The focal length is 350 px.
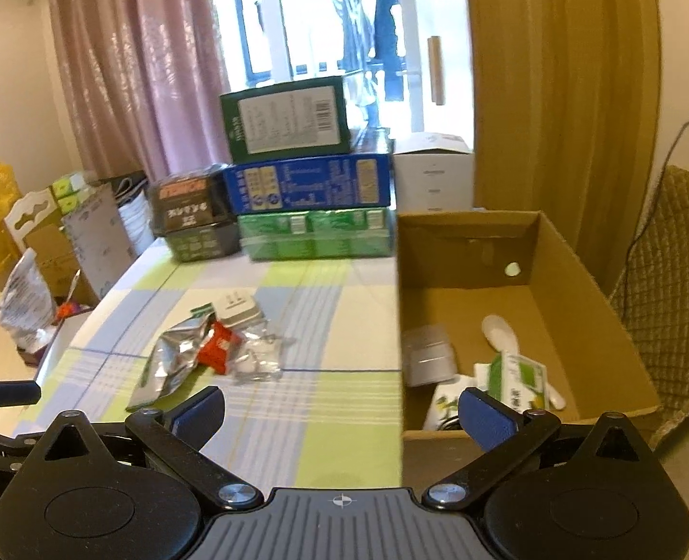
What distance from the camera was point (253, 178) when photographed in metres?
0.572

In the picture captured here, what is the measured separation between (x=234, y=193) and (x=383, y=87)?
65.64 inches

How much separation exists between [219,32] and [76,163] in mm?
1131

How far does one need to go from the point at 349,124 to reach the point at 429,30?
2.577 ft

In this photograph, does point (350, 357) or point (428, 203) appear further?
point (428, 203)

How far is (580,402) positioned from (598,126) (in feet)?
2.072

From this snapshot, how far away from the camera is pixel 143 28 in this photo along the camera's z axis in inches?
45.48

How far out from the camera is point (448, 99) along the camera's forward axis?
33.90 inches

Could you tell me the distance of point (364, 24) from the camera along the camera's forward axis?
5.819 feet

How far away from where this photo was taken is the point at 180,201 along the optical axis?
1.994 feet

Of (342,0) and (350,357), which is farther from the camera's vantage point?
(342,0)

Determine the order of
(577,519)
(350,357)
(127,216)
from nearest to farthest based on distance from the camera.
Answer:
(577,519), (350,357), (127,216)

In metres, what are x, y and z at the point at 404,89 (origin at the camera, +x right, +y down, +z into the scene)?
(0.332, -1.057, 1.777)

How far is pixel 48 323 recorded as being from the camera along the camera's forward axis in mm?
956

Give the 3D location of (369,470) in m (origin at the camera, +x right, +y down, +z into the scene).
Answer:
(0.025, 0.185, 0.317)

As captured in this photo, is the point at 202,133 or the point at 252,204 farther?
the point at 202,133

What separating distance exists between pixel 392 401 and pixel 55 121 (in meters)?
2.257

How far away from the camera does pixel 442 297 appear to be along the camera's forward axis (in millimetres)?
518

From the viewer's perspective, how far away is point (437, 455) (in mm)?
220

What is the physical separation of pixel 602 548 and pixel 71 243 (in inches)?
55.30

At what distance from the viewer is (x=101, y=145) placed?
1.526m

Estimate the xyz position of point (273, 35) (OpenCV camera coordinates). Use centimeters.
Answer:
(-32.3, -115.1, 138.3)

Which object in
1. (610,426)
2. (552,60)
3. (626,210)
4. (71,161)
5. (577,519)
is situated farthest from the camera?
(71,161)
